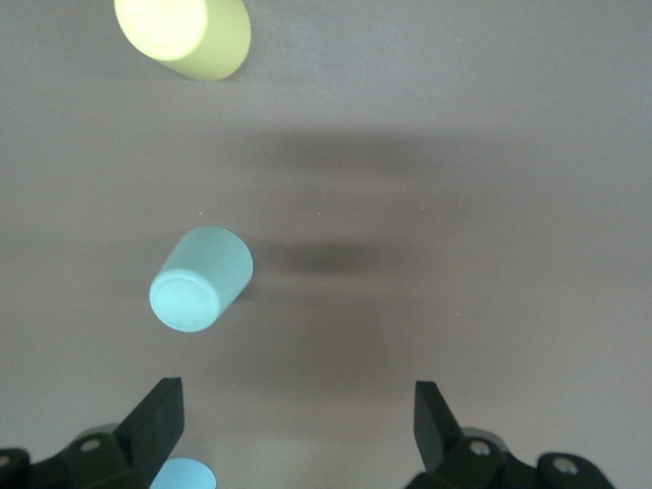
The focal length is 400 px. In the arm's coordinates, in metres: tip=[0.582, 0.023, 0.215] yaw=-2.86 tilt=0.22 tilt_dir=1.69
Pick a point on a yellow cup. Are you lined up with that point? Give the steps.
Yellow cup: pixel (200, 38)
Where the gripper would land: (322, 233)
Offset right in the picture ≈ -0.070 m
Offset up in the picture ≈ 0.154 m
Picture right, in the arm's axes = (cos(yaw), sin(yaw)) = (cos(-2.86), sin(-2.86)) = (-0.961, -0.278)
Picture up, in the arm's axes = (-sin(yaw), cos(yaw)) = (0.278, -0.961)
Move = offset right × picture right + offset up × picture up = -0.070 × (-0.961, -0.278) + 0.154 × (0.278, -0.961) = (0.110, -0.129) m
Goal = tip + move = (0.582, 0.023) + (0.110, -0.129) = (0.692, -0.106) m
Distance to move = √(0.110² + (-0.129)²) = 0.170 m
Lined up (within 0.02 m)? 0.170 ≥ 0.02, so no
